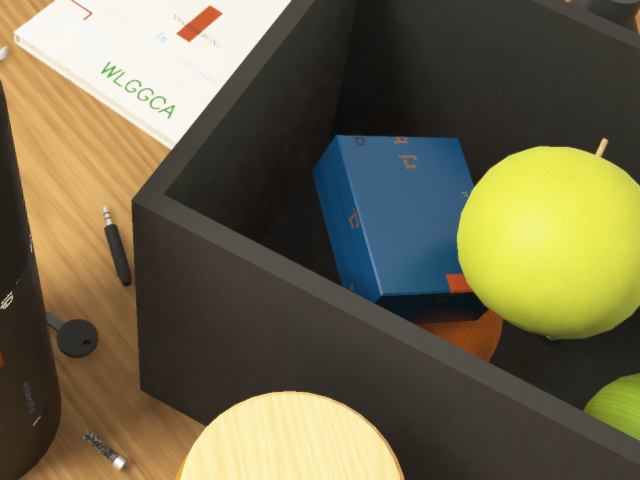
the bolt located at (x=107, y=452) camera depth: 55 cm
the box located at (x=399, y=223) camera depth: 50 cm
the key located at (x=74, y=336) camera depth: 58 cm
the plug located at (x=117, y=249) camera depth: 61 cm
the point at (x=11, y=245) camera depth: 41 cm
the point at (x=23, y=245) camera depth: 42 cm
